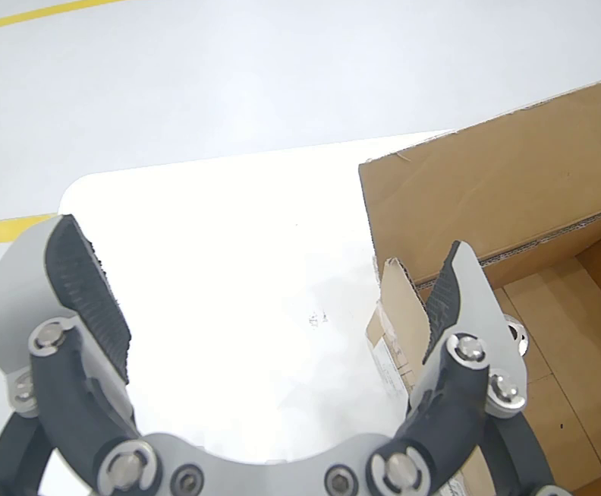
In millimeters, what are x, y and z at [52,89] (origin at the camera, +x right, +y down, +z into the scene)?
(-1149, -735, 1522)

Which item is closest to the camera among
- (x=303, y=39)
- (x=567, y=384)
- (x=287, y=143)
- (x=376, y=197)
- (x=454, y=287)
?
(x=454, y=287)

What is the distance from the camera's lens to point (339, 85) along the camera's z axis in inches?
57.82

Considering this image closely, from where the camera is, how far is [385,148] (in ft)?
1.91

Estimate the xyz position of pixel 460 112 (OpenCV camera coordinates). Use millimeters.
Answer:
(608, -517, 1393)

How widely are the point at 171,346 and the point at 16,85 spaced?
72.65 inches

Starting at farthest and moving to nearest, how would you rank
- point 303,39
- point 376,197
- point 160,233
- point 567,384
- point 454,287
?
point 303,39, point 160,233, point 567,384, point 376,197, point 454,287

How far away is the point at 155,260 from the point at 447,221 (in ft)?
1.29

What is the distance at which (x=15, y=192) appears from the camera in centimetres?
129.9

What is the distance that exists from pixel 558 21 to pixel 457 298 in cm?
214.0

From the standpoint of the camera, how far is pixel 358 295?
0.49 meters

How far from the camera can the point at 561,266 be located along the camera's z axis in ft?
1.61

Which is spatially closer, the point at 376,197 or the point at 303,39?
the point at 376,197

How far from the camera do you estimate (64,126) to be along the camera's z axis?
1.43 metres

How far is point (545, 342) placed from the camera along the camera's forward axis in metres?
0.45

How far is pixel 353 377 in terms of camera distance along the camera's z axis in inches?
17.63

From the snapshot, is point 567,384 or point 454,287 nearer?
point 454,287

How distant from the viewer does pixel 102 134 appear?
4.594ft

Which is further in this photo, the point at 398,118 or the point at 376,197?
the point at 398,118

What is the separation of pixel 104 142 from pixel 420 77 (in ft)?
4.34

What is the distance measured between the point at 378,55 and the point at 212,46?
0.75m

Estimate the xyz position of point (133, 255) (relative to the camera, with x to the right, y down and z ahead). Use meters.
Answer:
(-0.247, 0.012, 0.519)

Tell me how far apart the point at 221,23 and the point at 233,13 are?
95 millimetres
